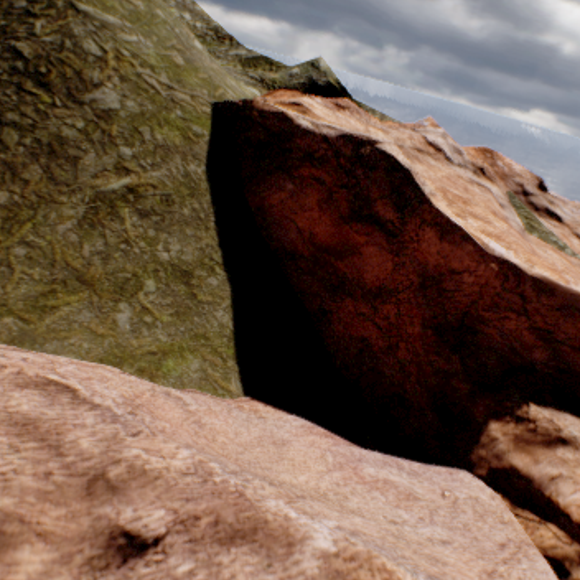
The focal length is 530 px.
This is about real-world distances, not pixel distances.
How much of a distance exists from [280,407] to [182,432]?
5.06 m

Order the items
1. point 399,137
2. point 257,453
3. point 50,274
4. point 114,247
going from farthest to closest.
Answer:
point 399,137 → point 114,247 → point 50,274 → point 257,453

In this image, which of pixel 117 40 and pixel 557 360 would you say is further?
pixel 117 40

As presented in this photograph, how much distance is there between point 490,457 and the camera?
65.0ft

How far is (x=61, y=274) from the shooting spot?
779 inches

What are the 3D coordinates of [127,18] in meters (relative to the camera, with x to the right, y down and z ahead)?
(-8.05, -13.75, 27.92)

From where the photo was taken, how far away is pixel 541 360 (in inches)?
877

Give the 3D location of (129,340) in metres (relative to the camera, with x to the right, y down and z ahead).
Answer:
(-5.59, 1.80, 19.46)

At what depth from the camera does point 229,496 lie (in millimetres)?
12752

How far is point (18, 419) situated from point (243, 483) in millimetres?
5799

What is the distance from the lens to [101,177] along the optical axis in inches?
887

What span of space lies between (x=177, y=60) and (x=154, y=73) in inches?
84.1

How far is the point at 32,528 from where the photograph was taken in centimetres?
1175

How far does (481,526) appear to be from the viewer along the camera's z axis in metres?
16.4

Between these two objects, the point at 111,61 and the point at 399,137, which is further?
the point at 399,137

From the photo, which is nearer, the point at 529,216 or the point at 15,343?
the point at 15,343

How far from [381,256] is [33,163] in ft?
47.1

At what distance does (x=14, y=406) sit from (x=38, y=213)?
8.95 m

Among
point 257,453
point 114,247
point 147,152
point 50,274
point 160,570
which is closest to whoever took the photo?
point 160,570

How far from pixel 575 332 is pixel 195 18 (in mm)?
51347

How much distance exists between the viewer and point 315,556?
1152 centimetres

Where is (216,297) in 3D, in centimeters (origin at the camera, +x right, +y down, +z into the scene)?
(-293, 32, 2244)

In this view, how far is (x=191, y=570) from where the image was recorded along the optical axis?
11278mm
